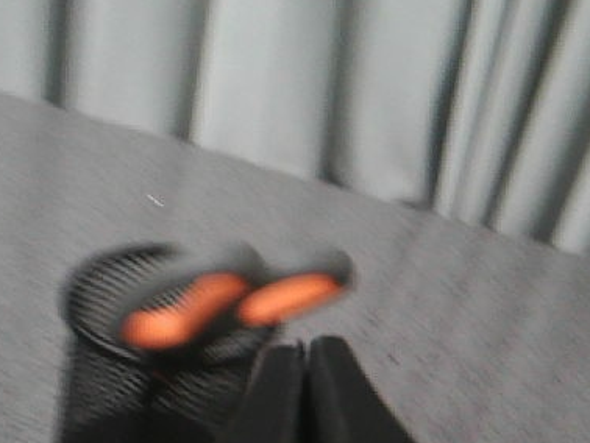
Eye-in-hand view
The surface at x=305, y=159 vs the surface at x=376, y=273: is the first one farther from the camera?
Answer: yes
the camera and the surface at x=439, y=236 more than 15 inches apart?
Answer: yes
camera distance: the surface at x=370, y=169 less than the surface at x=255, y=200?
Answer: no
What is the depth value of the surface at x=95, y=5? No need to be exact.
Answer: approx. 28 inches
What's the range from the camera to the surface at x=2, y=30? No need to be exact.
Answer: approx. 29 inches
